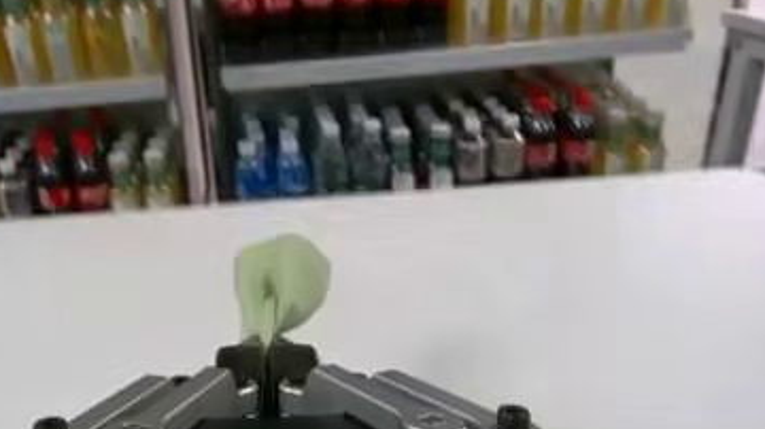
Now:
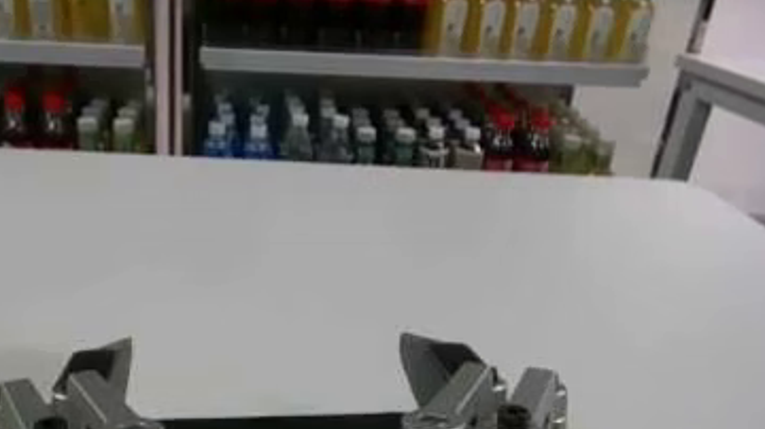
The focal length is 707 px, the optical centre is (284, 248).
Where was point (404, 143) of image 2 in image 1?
[440, 139]
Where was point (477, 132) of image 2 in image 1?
[515, 119]
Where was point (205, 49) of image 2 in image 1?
[225, 71]
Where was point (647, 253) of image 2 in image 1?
[708, 265]
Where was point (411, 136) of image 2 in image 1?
[446, 132]
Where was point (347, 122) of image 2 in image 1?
[379, 125]
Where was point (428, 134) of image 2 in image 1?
[464, 127]
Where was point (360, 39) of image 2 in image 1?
[382, 39]
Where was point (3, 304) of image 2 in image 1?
[18, 409]
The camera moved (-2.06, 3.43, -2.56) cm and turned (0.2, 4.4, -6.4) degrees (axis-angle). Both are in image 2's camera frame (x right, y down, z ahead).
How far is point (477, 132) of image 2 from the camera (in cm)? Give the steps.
Same point in image 1: (515, 119)
Lens distortion: small
With the camera's turn undone = (515, 119) rotated by (-0.2, -4.4, 6.4) degrees = (469, 147)
Parallax in y = 147 - 132 = 15 px
Pixels from centre = 147 - 248 = -101 px
Depth = (focal length * move down - pixels from centre * move ahead) / parallax = (707 * 3.43 - (-101) * (-2.56)) / 15 = (2425.01 - 258.56) / 15 = 2166.45 / 15 = 144.4 cm
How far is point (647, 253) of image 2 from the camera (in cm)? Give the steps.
Same point in image 1: (708, 265)
Lens distortion: small
With the camera's turn undone = (708, 265) rotated by (-0.2, -4.4, 6.4) degrees = (633, 309)
Parallax in y = 309 - 253 = 56 px
Pixels from centre = 309 - 248 = 61 px
Depth = (focal length * move down - pixels from centre * move ahead) / parallax = (707 * 3.43 - 61 * (-2.56)) / 56 = (2425.01 - (-156.16)) / 56 = 2581.17 / 56 = 46.1 cm
